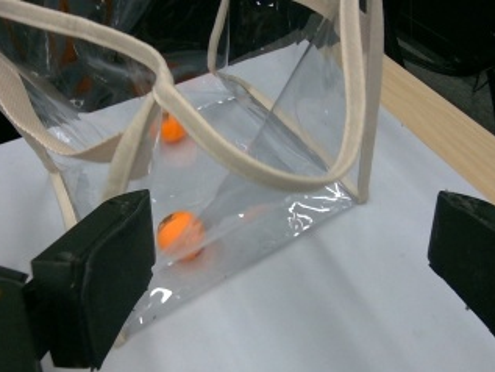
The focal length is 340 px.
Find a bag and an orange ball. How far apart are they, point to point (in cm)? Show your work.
Bag: pixel (258, 124), depth: about 39.3 cm
Orange ball: pixel (180, 230), depth: about 27.2 cm
Offset in the image plane: about 12.3 cm
Depth offset = 39.3 - 27.2 = 12.1 cm
Total distance = sqrt(offset in the image plane^2 + depth offset^2) = sqrt(12.3^2 + 12.1^2) = 17.3 cm
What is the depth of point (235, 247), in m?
0.302
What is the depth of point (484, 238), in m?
0.075
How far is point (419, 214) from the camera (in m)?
0.314
